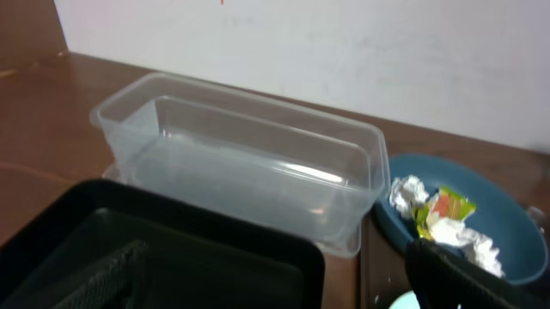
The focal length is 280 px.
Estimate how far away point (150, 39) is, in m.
0.600
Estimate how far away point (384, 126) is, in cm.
58.1
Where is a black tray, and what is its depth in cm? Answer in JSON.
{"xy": [228, 264], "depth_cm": 29.4}
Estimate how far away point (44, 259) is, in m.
0.267
